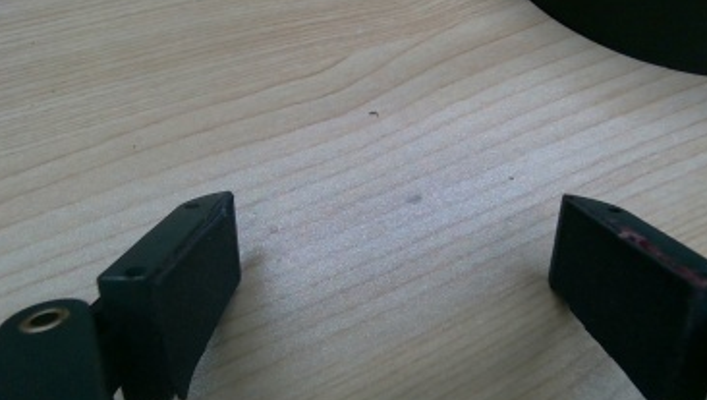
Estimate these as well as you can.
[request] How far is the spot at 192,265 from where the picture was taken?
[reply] I'd say 7.1 centimetres.
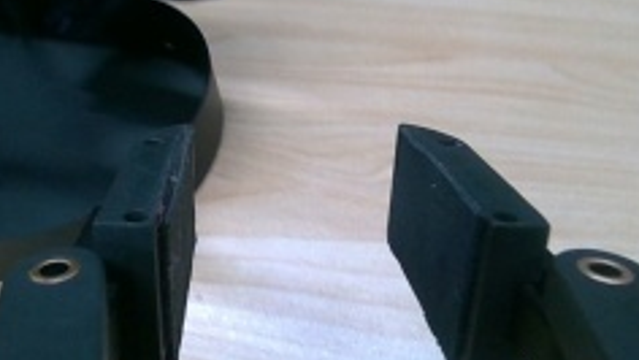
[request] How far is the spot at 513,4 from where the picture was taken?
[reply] I'd say 31.0 centimetres.
